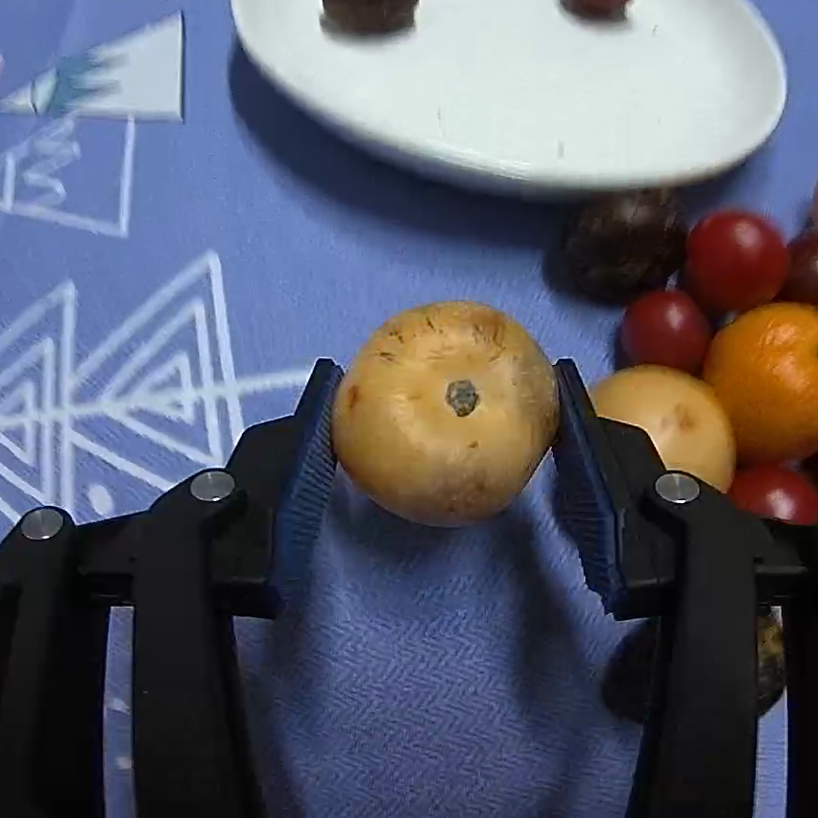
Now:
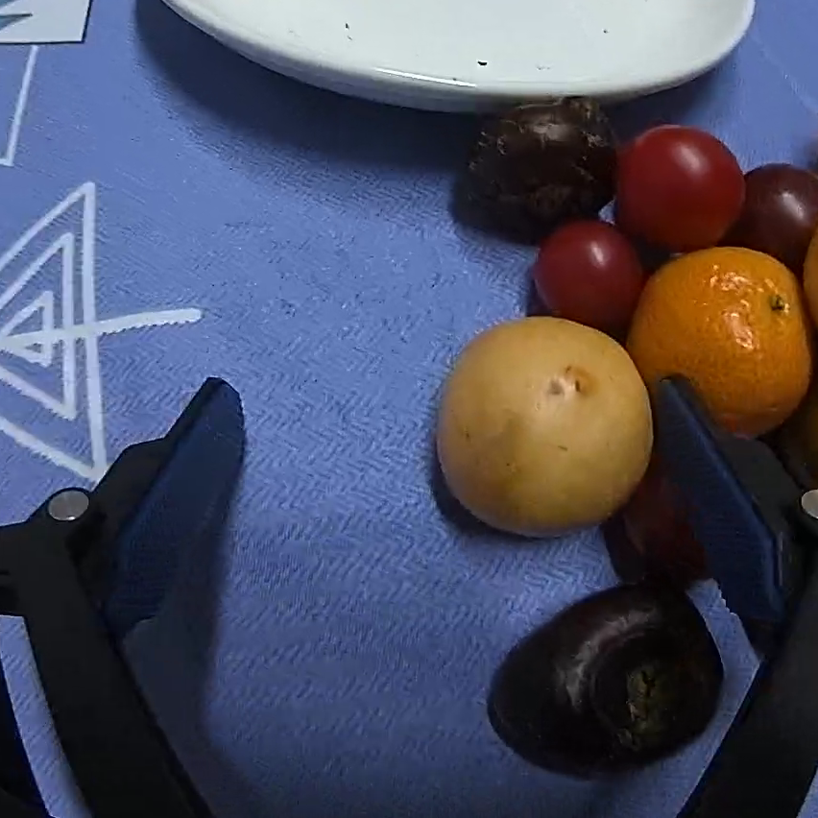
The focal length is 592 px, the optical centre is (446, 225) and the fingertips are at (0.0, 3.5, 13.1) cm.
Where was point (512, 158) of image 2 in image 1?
[604, 241]
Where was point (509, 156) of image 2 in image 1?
[602, 239]
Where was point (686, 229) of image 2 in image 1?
[744, 293]
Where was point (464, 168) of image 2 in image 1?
[557, 247]
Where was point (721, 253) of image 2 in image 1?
[773, 311]
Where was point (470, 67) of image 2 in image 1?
[550, 157]
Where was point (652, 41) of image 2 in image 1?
[701, 126]
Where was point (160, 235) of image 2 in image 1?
[286, 303]
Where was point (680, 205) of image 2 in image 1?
[739, 274]
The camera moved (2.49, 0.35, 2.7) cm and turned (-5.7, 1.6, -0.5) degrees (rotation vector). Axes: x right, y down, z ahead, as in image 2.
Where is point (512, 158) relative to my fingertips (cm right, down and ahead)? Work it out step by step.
Same point in image 1: (604, 241)
Lens distortion: small
Without the rotation = (604, 241) rotated by (5.7, -1.6, 0.5) degrees = (587, 183)
Parallax in x = 587 - 512 = 75 px
Pixels from centre = 587 - 446 = 141 px
Depth = (focal length × move right - pixels from centre × move ahead) / parallax = (592 × 2.49 - 141 × 2.7) / 75 = (1474.08 - 380.7) / 75 = 1093.38 / 75 = 14.6 cm
Right of the camera = (x - centre x) × depth / focal length = (512 - 446) × 14.6 / 592 = 1.6 cm
Down from the camera = (y - centre y) × depth / focal length = (158 - 225) × 14.6 / 592 = -1.7 cm
From the fingertips = (right, down, depth) - fingertips = (1.6, -1.7, 14.6) - (0.0, 3.5, 13.1) = (1.6, -5.2, 1.5) cm
Is that point where the fingertips would close? no
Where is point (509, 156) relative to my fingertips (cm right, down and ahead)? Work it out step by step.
Same point in image 1: (602, 239)
Lens distortion: small
Without the rotation = (602, 239) rotated by (5.7, -1.6, 0.5) degrees = (585, 181)
Parallax in x = 585 - 509 = 76 px
Pixels from centre = 585 - 446 = 139 px
Depth = (focal length × move right - pixels from centre × move ahead) / parallax = (592 × 2.49 - 139 × 2.7) / 76 = (1474.08 - 375.3) / 76 = 1098.78 / 76 = 14.5 cm
Right of the camera = (x - centre x) × depth / focal length = (509 - 446) × 14.5 / 592 = 1.5 cm
Down from the camera = (y - centre y) × depth / focal length = (156 - 225) × 14.5 / 592 = -1.7 cm
From the fingertips = (right, down, depth) - fingertips = (1.5, -1.7, 14.5) - (0.0, 3.5, 13.1) = (1.5, -5.2, 1.4) cm
Is that point where the fingertips would close? no
